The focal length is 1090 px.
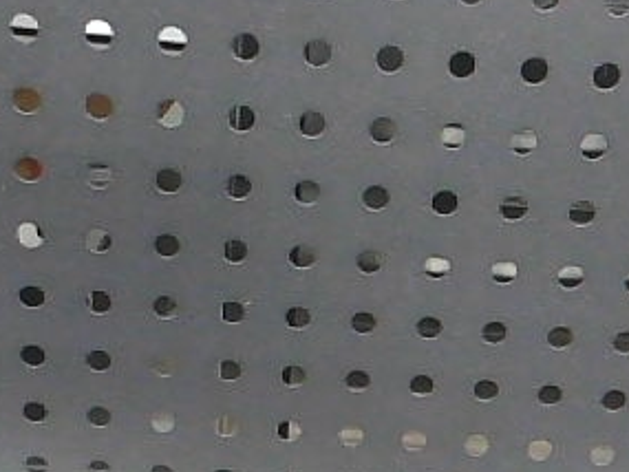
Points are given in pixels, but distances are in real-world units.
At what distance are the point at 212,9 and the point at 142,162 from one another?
38 mm

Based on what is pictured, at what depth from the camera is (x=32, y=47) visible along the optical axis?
0.781ft

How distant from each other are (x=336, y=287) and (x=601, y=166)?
2.61 inches

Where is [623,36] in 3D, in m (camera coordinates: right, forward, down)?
(0.066, 0.233, -0.043)

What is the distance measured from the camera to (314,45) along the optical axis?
241 millimetres

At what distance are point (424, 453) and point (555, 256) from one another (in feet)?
0.194

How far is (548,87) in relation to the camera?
23.6 cm

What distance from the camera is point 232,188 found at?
0.253 meters

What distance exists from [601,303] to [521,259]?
0.022m

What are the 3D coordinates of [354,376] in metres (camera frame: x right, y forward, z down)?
(0.010, 0.268, 0.035)

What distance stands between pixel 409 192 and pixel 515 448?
0.070m

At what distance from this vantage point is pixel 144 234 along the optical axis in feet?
0.833

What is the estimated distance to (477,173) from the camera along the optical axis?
244mm

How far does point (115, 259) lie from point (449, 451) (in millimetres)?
93

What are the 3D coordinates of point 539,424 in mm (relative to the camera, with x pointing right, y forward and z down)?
(55, 263, 46)

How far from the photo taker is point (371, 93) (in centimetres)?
24.1

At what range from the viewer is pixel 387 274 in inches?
10.04

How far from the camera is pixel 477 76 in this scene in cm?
23.6
